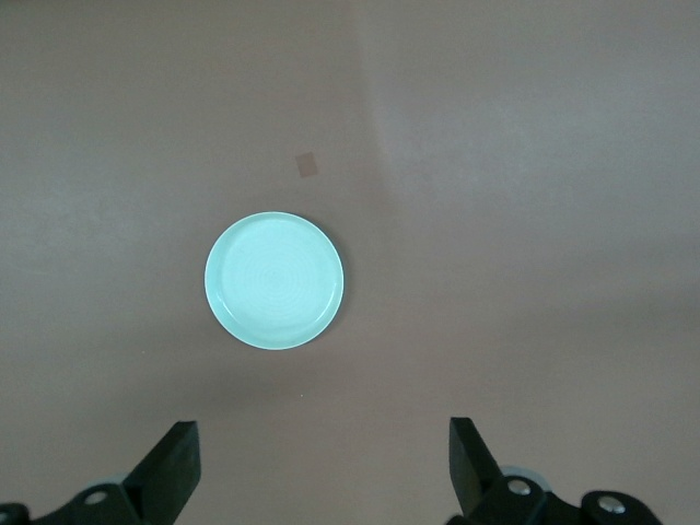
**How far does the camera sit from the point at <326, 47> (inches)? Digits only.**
21.7

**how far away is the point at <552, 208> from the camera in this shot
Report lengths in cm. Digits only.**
56.9

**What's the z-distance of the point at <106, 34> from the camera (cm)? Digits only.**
55.0

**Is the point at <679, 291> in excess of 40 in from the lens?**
nope

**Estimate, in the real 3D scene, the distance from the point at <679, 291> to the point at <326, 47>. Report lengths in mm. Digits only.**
581

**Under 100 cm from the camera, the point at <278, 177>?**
yep

